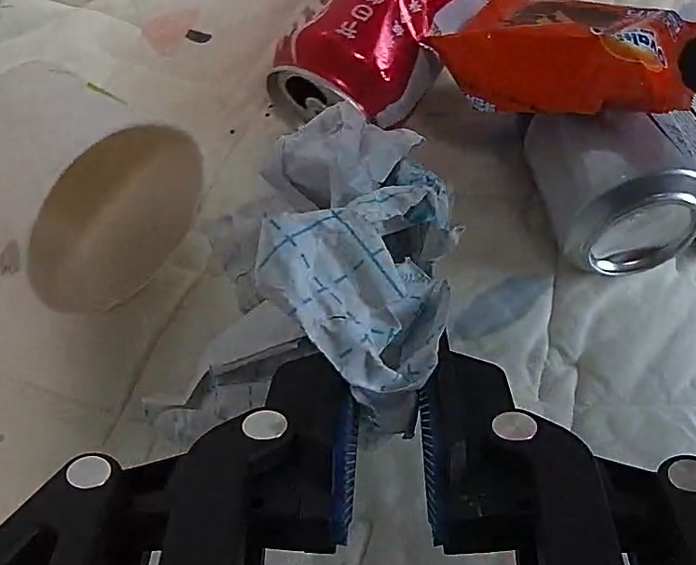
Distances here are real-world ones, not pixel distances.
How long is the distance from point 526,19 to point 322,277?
148 millimetres

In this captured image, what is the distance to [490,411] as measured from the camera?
0.282 feet

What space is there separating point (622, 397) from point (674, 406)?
0.023 meters

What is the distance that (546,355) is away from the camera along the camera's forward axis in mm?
206

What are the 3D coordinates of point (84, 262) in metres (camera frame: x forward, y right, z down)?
(0.194, -0.096, -0.004)

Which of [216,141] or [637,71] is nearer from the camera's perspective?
[637,71]

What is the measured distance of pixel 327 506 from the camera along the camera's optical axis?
0.246 feet

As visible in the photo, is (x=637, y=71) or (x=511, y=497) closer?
(x=511, y=497)

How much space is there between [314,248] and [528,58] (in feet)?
0.428

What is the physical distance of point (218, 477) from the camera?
0.074 metres

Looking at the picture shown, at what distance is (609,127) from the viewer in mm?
187

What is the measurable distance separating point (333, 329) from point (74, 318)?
143 mm

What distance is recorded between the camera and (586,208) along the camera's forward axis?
188mm

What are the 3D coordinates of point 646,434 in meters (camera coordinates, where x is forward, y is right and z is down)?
(0.190, 0.108, 0.061)

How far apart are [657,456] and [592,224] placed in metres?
0.092

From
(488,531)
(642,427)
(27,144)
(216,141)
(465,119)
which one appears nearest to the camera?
(488,531)

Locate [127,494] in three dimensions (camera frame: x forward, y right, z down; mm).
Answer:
(76, -32, 32)

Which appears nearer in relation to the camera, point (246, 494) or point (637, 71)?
point (246, 494)

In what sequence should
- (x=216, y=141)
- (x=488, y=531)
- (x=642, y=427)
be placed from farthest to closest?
(x=216, y=141)
(x=642, y=427)
(x=488, y=531)

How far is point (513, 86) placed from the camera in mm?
193

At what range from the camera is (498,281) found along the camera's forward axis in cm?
22.1

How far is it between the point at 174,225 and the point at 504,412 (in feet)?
0.525

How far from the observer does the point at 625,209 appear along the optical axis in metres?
0.183
